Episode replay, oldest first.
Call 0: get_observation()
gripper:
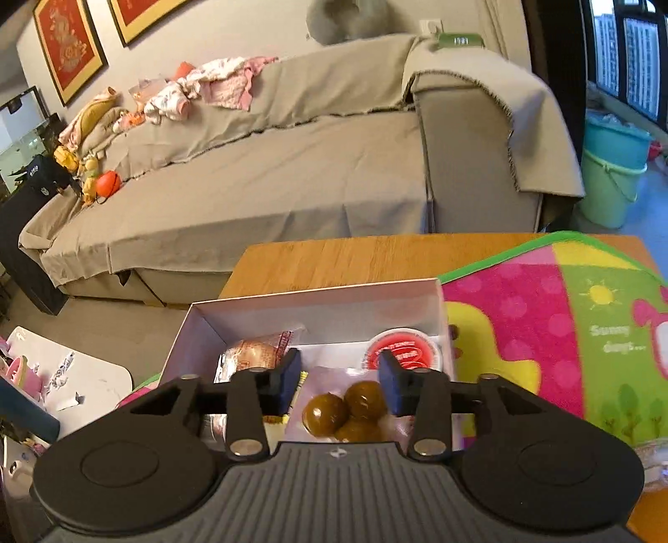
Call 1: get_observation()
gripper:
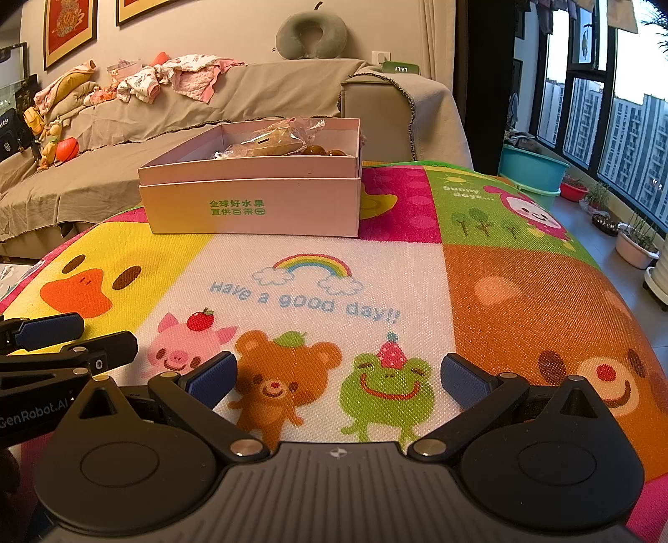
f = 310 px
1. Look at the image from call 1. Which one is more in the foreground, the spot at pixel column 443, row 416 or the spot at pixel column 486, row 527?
It's the spot at pixel column 486, row 527.
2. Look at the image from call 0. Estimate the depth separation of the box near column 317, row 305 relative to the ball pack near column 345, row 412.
The box near column 317, row 305 is 0.055 m farther back.
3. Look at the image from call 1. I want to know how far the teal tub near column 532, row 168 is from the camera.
It's about 1.032 m away.
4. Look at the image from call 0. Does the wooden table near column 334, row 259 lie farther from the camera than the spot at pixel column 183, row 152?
No.
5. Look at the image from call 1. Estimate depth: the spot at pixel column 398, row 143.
That's 0.643 m.
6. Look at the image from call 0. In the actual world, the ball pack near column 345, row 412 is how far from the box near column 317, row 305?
Estimated: 0.082 m.
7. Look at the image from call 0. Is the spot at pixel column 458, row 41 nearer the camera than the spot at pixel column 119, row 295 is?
Yes.
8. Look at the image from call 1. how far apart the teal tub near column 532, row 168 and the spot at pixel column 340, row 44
I get 0.971 m.
